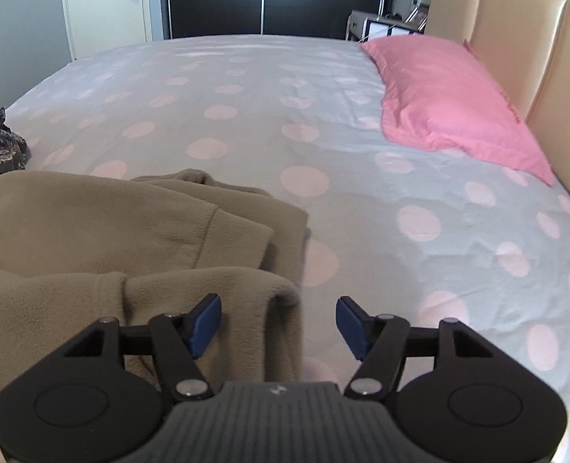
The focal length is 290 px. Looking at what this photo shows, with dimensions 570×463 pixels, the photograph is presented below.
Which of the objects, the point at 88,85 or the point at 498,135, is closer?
the point at 498,135

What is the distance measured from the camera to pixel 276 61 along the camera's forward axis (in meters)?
0.90

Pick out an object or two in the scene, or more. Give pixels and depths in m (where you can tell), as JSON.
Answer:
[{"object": "pink pillow", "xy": [447, 98], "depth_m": 0.566}, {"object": "big bed", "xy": [246, 95], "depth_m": 0.669}, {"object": "white door", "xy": [102, 4]}, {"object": "padded beige headboard", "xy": [523, 47]}]

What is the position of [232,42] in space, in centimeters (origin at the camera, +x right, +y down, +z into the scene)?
(-22.4, -82.0, 109.5)

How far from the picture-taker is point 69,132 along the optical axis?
545 mm

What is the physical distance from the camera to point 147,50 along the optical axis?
3.471 feet

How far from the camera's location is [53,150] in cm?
49.5

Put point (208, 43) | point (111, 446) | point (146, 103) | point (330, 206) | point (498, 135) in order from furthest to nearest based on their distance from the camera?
point (208, 43), point (146, 103), point (498, 135), point (330, 206), point (111, 446)

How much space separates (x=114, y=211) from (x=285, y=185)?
0.25 metres

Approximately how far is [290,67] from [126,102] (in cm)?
51.5

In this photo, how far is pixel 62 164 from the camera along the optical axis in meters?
0.46

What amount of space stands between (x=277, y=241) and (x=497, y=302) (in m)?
0.31

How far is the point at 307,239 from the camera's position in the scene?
0.37 meters

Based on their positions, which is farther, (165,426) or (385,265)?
(385,265)

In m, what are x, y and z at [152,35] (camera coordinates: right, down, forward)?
(-1.040, -1.550, 1.810)

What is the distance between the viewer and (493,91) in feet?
1.89

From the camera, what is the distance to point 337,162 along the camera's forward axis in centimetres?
49.3

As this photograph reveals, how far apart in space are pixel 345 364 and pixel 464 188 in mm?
406
